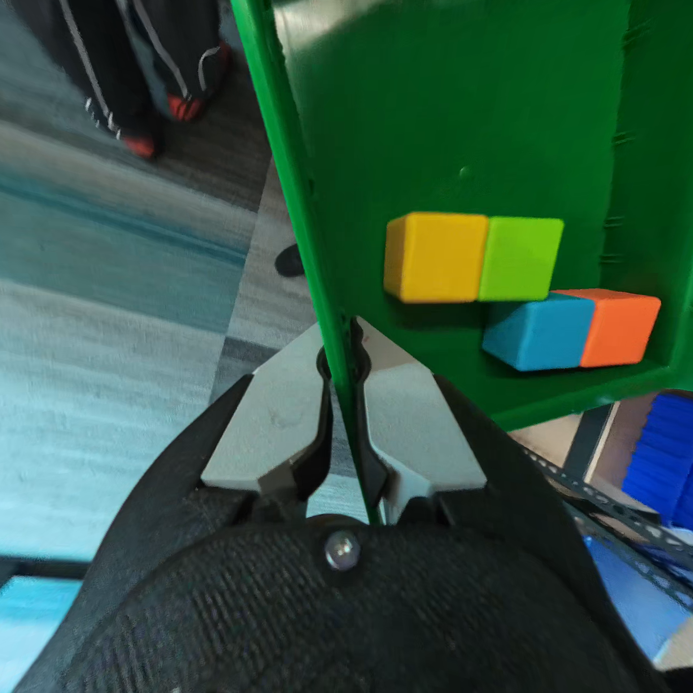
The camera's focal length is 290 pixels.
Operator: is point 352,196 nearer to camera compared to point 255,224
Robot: Yes
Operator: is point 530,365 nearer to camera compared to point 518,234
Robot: No
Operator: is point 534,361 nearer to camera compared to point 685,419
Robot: Yes
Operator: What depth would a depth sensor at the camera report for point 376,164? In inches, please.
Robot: 6.0
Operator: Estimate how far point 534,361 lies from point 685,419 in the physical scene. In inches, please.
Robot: 30.3
